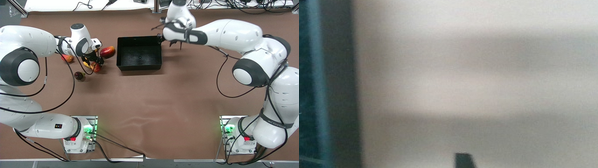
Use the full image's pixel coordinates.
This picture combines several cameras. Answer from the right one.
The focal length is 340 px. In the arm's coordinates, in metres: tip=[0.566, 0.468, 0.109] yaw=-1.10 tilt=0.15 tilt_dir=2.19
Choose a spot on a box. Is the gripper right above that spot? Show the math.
Box: pixel (334, 95)
Spot straight below the gripper: (407, 99)
Gap right in the picture ≈ -0.030 m
Gap up in the picture ≈ 0.027 m
Picture right, in the arm's axes = (cos(yaw), sin(yaw)) = (cos(-1.10), sin(-1.10)) = (0.454, -0.891)
Picture up, in the arm's axes = (-sin(yaw), cos(yaw)) = (0.891, 0.454)
Move = gap right × picture right + gap up × picture up = -0.030 × (0.454, -0.891) + 0.027 × (0.891, 0.454) = (0.010, 0.039) m
Target = tip + move = (0.566, 0.468) + (0.010, 0.039) = (0.576, 0.507) m
Length of the move = √(0.010² + 0.039²) = 0.040 m
Lined up (within 0.02 m)? 0.040 ≥ 0.02, so no
